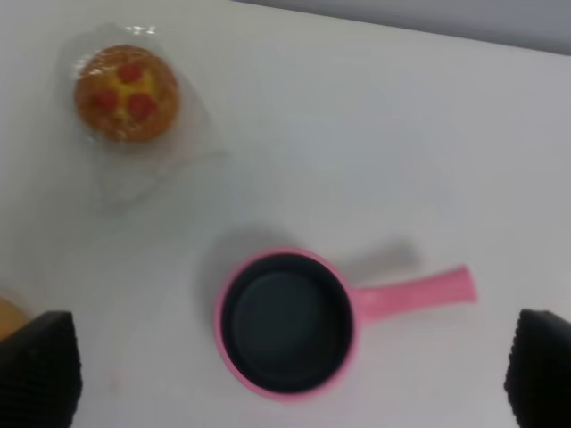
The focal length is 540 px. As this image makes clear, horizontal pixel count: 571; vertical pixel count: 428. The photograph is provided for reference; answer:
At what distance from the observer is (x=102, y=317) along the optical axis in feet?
1.19

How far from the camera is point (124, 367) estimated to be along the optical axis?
0.35 metres

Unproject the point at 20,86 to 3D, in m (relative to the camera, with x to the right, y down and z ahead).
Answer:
(-0.199, -0.100, 0.411)

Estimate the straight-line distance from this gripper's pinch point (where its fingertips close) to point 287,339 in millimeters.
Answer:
233

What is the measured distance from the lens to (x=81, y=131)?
15.74 inches

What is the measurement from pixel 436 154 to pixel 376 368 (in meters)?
0.16

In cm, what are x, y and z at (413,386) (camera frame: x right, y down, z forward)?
(8.5, 11.1, 35.5)

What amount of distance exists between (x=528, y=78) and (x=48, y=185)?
1.204ft

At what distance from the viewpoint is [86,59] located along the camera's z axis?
0.41 metres

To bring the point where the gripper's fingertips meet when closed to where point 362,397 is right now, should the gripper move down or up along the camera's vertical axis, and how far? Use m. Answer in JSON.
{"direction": "down", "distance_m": 0.086}

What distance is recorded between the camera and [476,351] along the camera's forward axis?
14.23 inches

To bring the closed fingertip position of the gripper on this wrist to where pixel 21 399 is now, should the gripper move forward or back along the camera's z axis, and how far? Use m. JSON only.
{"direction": "back", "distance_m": 0.024}

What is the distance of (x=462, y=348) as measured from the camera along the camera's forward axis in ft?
1.19

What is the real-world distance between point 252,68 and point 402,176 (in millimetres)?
141

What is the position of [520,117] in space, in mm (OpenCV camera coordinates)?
(178, -75, 408)

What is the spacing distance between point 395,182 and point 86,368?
247mm

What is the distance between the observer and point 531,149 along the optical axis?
40.1cm

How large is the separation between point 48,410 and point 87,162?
313 mm

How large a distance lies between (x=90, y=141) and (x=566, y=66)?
1.201 feet

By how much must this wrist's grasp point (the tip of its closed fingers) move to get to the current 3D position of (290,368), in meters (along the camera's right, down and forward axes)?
(0.000, 0.065, 0.220)

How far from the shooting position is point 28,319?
0.36 meters

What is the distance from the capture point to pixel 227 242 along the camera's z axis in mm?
376
